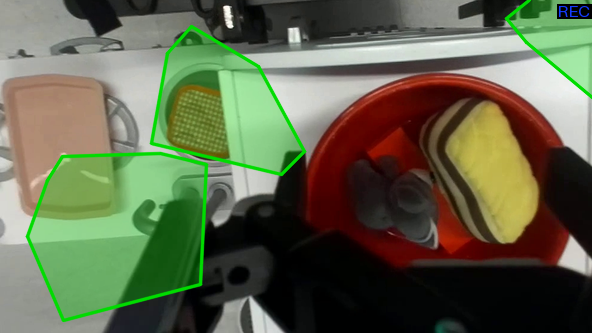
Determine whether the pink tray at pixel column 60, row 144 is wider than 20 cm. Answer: No
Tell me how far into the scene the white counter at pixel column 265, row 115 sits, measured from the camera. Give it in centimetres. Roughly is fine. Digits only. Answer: 30
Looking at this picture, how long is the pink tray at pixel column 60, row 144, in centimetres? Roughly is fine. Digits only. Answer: 23
